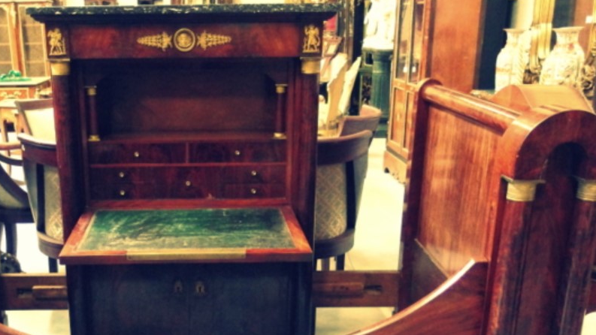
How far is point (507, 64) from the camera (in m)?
4.004
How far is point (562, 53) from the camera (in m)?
3.232
